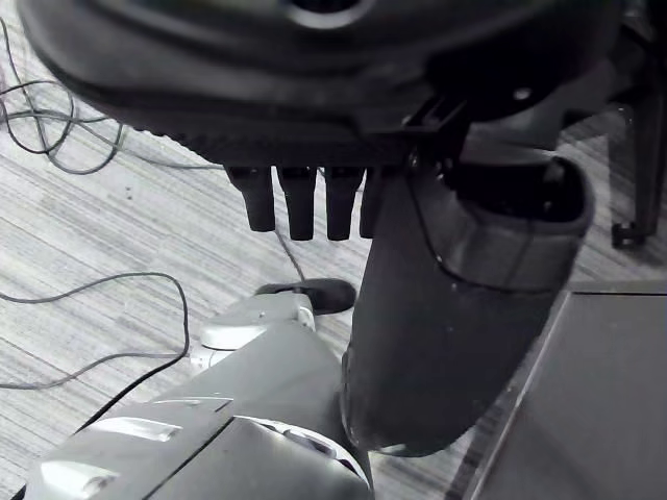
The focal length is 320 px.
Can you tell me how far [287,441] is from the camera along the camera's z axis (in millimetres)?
129

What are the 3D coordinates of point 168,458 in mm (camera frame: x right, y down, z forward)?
(-61, 65, 107)

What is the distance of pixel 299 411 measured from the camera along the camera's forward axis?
0.150 metres

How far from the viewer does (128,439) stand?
4.58 inches

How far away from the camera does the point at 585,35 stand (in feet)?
0.129

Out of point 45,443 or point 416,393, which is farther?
point 45,443

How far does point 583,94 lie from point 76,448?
0.589ft

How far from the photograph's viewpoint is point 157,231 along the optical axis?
23.71 inches

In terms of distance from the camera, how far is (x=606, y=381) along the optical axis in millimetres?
313

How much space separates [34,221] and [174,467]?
0.730 meters

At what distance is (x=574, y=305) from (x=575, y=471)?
7.76 inches

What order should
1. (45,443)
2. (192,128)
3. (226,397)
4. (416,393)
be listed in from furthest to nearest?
(45,443), (226,397), (416,393), (192,128)

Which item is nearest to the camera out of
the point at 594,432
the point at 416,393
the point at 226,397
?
the point at 416,393

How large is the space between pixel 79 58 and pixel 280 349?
21.5cm

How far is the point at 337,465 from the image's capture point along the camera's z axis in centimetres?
13.1

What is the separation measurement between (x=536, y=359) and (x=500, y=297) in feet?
1.475

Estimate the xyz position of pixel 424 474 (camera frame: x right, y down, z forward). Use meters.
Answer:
(0.148, 0.411, 0.624)

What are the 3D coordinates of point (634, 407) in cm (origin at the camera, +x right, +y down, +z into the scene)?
(24.9, 12.4, 27.4)

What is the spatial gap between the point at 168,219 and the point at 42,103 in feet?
1.097

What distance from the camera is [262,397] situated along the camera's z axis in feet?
0.522

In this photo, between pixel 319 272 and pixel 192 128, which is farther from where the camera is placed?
pixel 319 272

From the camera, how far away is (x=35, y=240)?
582 mm

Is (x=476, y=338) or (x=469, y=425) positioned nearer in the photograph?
(x=476, y=338)
